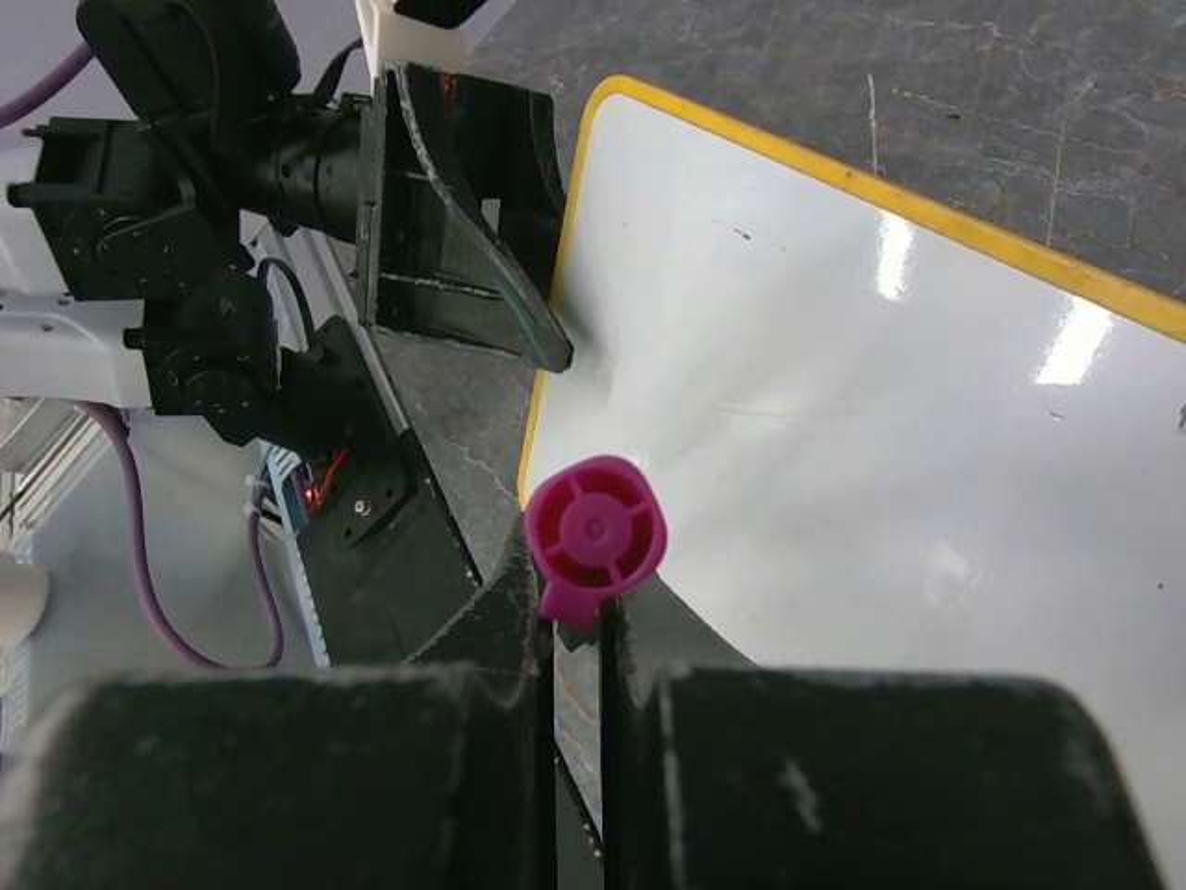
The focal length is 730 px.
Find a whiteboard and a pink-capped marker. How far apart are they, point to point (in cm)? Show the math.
Whiteboard: pixel (908, 449), depth ≈ 18.6 cm
Pink-capped marker: pixel (595, 518), depth ≈ 9.2 cm
Gap across the image ≈ 8.2 cm
Depth gap = 18.6 - 9.2 = 9.4 cm
Straight-line distance = √(gap across the image² + depth gap²) = √(8.2² + 9.4²) = 12.5 cm
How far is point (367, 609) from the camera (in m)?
0.440
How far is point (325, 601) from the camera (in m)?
0.463
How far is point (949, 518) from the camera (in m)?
0.180
